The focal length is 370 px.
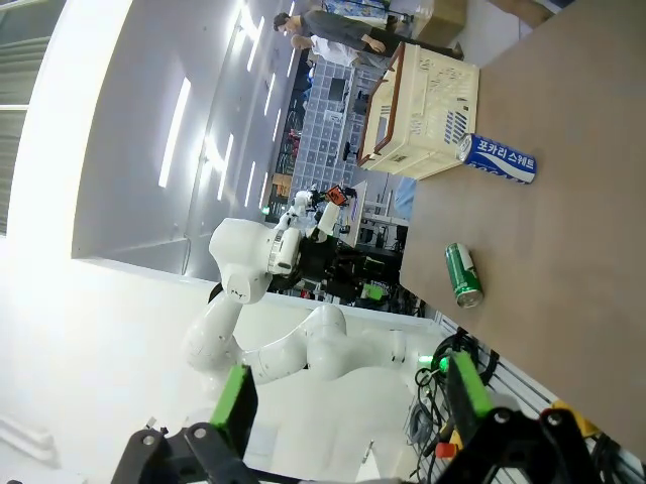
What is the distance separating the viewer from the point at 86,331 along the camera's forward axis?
182.2cm

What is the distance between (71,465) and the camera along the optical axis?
6.371 ft

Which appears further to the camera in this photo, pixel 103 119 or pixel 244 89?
pixel 244 89

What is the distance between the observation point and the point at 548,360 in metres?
0.40

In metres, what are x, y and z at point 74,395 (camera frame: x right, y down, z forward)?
(-1.664, 0.955, 1.867)

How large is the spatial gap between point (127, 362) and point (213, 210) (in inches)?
119.87

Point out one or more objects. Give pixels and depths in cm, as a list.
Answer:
- blue can (501, 157): 48.7 cm
- green can (464, 275): 63.0 cm
- basket (424, 112): 73.2 cm

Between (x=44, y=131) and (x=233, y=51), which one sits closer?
(x=44, y=131)

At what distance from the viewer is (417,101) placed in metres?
0.73

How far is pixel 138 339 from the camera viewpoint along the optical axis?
6.067 feet

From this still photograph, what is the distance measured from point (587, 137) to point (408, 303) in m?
2.96

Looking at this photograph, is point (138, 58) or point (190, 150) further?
point (190, 150)

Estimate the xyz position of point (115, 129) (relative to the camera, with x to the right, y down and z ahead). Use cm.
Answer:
(-137.3, -78.5, 201.2)

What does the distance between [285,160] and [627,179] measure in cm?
604.4

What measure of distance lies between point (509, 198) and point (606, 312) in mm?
303

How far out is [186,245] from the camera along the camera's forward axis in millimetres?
3941

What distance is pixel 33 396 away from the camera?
1845 mm

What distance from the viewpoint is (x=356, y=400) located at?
1990 mm
